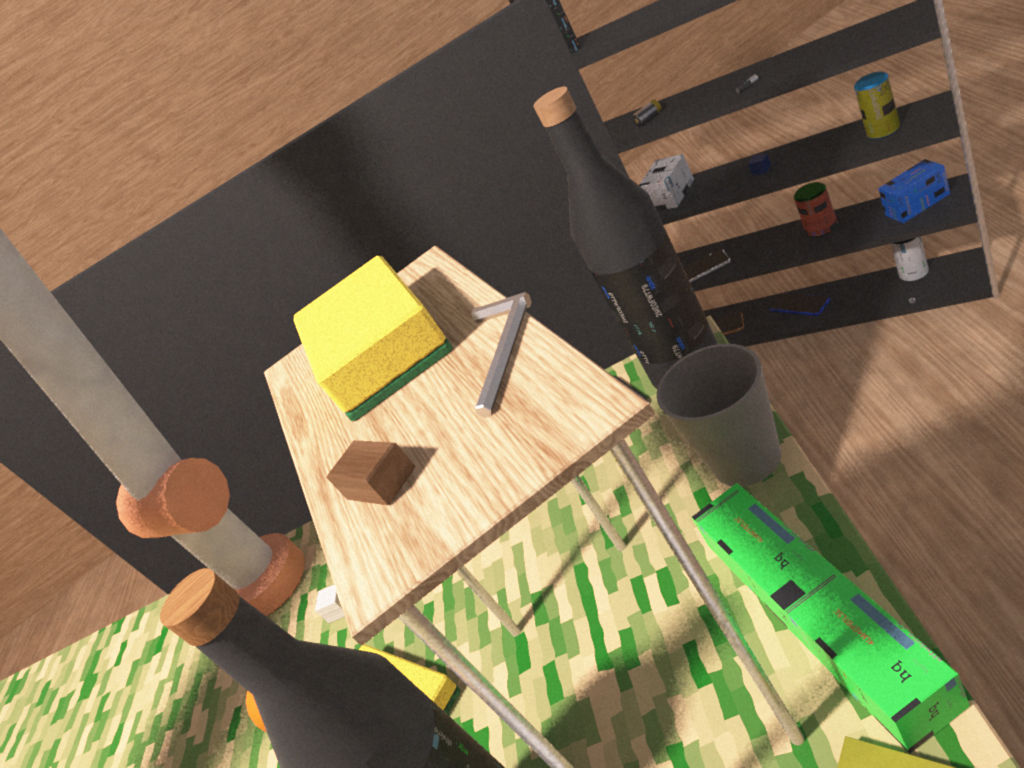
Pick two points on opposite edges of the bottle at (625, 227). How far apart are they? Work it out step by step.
Real size ≈ 7.4 cm
Edges: (580, 252), (656, 211)
Size in pixels = √((656 − 580)² + (252 − 211)²) = 86 px
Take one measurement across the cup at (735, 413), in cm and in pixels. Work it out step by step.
Real size ≈ 7.3 cm
Edges: (676, 427), (770, 406)
Size in pixels = √((770 − 676)² + (427 − 406)²) = 96 px
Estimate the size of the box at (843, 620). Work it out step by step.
Real size ≈ 20.3 cm
Edges: (721, 495), (945, 725)
Size in pixels = √((945 − 721)² + (725 − 495)²) = 321 px
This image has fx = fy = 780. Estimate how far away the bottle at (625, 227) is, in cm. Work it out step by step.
Depth = focal length × real size ÷ size in pixels = 780 × 7.4 ÷ 86 = 67.1 cm
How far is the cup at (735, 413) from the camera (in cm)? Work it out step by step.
Depth = focal length × real size ÷ size in pixels = 780 × 7.3 ÷ 96 = 59.3 cm
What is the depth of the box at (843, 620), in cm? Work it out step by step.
Depth = focal length × real size ÷ size in pixels = 780 × 20.3 ÷ 321 = 49.3 cm
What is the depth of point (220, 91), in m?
2.57
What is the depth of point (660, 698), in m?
0.54
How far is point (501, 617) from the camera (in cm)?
62.7
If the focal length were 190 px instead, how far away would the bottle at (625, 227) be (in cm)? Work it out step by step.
Depth = focal length × real size ÷ size in pixels = 190 × 7.4 ÷ 86 = 16.3 cm
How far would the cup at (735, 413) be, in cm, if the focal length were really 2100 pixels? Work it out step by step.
Depth = focal length × real size ÷ size in pixels = 2100 × 7.3 ÷ 96 = 159.7 cm
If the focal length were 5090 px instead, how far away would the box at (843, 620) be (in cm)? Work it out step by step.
Depth = focal length × real size ÷ size in pixels = 5090 × 20.3 ÷ 321 = 321.9 cm
